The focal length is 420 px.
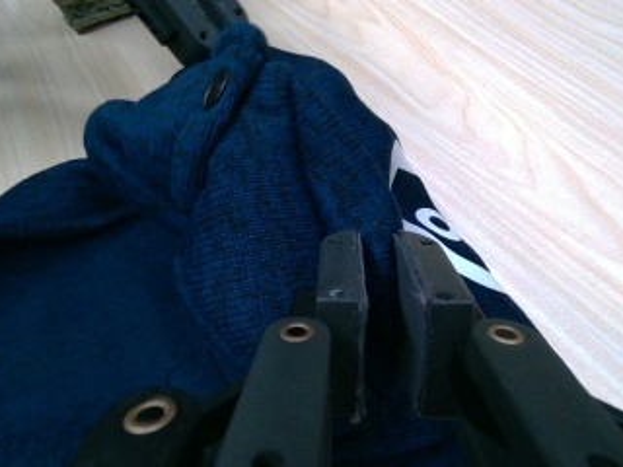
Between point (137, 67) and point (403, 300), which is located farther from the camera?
point (137, 67)

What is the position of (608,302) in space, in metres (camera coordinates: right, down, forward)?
(0.114, 0.027, 0.155)

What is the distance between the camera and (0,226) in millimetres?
185

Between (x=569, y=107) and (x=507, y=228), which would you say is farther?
(x=569, y=107)

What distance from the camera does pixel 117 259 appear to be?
0.185 m

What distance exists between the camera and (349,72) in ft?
0.795

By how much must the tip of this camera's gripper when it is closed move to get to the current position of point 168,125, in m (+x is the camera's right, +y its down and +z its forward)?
(-0.060, -0.040, 0.023)

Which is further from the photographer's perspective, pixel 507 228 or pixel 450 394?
pixel 507 228

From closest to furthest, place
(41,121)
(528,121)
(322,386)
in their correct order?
(322,386) → (528,121) → (41,121)

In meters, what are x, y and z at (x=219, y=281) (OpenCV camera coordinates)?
(-0.021, 0.011, 0.100)

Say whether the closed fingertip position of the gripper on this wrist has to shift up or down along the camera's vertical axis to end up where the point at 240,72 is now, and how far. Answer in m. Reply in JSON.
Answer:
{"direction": "up", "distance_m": 0.059}

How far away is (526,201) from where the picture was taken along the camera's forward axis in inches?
7.20

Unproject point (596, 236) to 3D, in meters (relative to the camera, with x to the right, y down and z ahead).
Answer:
(0.119, 0.001, 0.170)

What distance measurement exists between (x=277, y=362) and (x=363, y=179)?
68 millimetres

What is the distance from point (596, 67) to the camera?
0.725 ft

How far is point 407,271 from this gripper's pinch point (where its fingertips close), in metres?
0.025

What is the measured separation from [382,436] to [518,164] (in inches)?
6.01

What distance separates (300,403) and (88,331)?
0.496 ft

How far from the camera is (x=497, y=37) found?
24.3 cm

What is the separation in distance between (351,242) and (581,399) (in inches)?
2.16

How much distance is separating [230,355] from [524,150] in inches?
6.75

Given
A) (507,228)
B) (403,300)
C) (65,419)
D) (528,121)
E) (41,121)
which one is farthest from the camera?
(41,121)

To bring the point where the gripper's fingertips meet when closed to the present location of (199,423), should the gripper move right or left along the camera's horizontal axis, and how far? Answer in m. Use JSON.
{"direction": "left", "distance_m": 0.030}

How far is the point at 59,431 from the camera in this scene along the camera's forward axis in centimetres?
15.1

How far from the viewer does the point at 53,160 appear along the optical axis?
237mm

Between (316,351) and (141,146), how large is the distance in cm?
10.6

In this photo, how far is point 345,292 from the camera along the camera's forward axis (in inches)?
2.97
